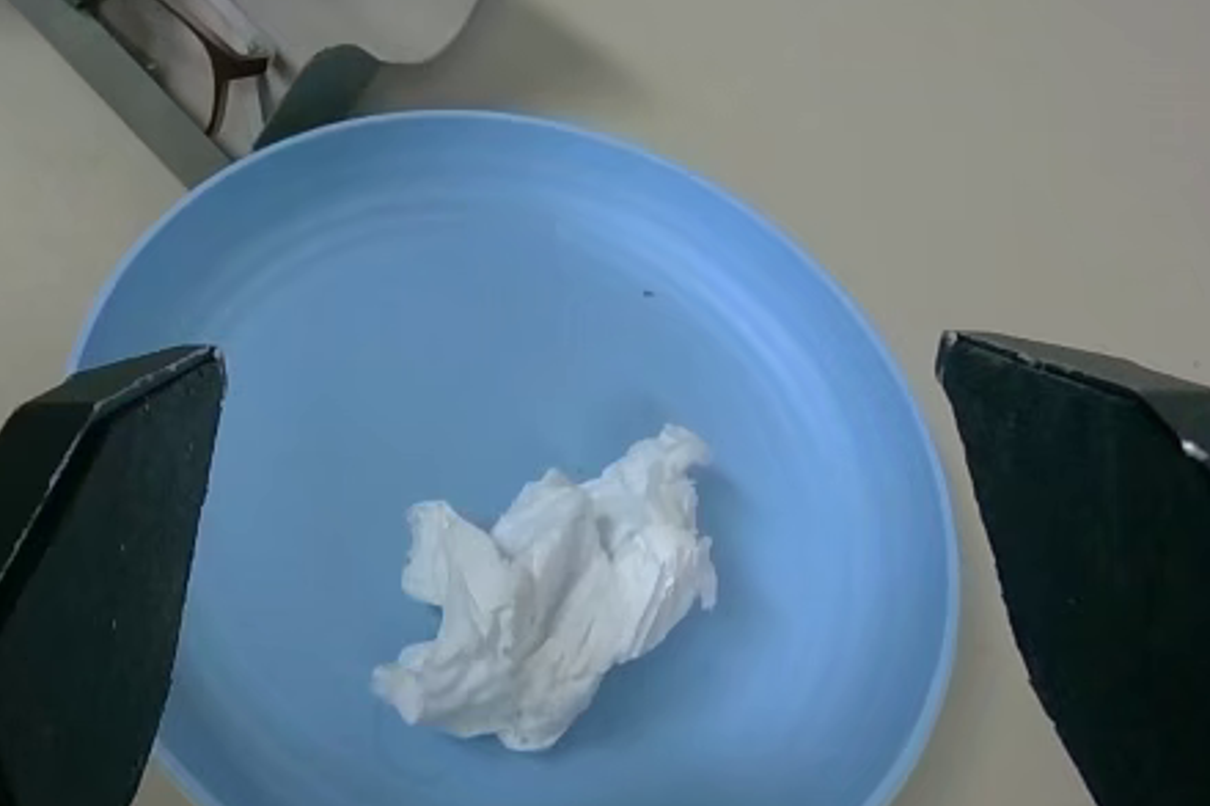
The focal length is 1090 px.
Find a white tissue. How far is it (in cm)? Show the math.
Position in the image: (587, 573)
Opposite edges: (403, 650), (708, 555)
Size in pixels = √((708 − 403)² + (650 − 555)²) = 319 px
True size ≈ 6.0 cm
Depth = focal length × true size / size in pixels = 1090 × 6.0 / 319 = 20.5 cm
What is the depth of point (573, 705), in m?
0.200
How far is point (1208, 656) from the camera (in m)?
0.068
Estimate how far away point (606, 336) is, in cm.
27.5
